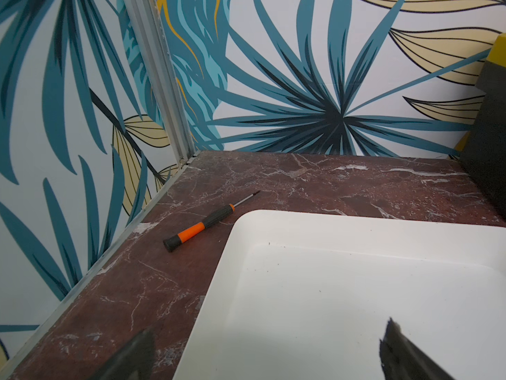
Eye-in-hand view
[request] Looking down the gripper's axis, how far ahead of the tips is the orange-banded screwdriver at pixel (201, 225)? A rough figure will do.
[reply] 7 in
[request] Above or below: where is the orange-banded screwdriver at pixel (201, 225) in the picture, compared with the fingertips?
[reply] Above
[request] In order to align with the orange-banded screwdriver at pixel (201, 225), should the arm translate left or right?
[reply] Left
